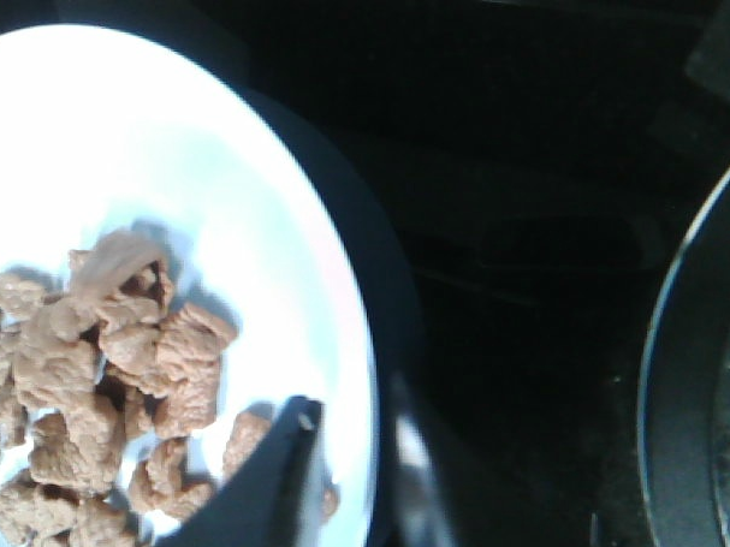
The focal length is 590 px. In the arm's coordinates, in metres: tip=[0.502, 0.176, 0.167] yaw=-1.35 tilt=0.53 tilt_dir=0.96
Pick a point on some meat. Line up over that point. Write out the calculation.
Meat: pixel (100, 531)
Where the gripper would land: (358, 437)
Offset right in the image ~ -0.087 m
Offset up in the image ~ -0.038 m
Image right, in the arm's axes = (cos(yaw), sin(yaw)) = (cos(-1.35), sin(-1.35)) = (0.219, -0.976)
Image up, in the arm's axes = (-sin(yaw), cos(yaw)) = (0.976, 0.219)
Move = offset right * image right + offset up * image up = -0.087 * (0.219, -0.976) + (-0.038) * (0.976, 0.219) = (-0.056, 0.077) m
Target = tip + move = (0.502, 0.176) + (-0.056, 0.077) = (0.446, 0.253) m
Length of the move = sqrt((-0.056)**2 + 0.077**2) = 0.095 m
Already lined up (within 0.02 m)? 0.095 >= 0.02, so no
